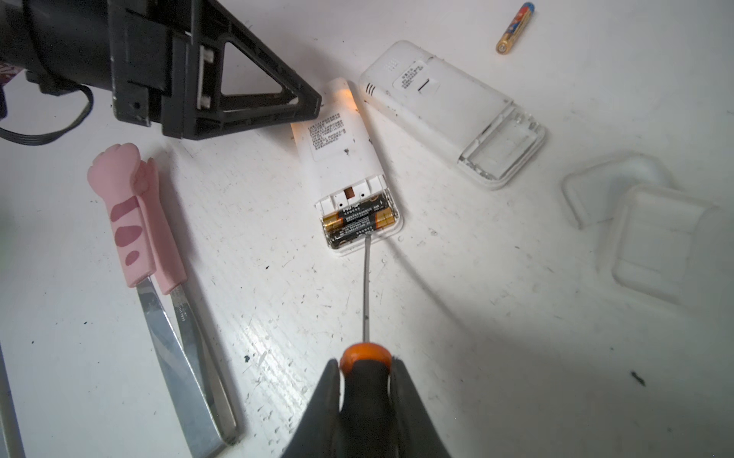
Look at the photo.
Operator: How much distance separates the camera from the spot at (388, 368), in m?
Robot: 0.08 meters.
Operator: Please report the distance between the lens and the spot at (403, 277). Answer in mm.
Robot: 160 millimeters.
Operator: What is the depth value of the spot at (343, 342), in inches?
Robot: 6 inches.
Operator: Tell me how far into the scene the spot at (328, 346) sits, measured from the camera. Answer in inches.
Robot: 6 inches.
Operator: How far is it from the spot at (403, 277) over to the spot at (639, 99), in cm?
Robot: 18 centimeters.
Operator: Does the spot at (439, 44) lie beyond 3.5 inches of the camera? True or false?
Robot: True.
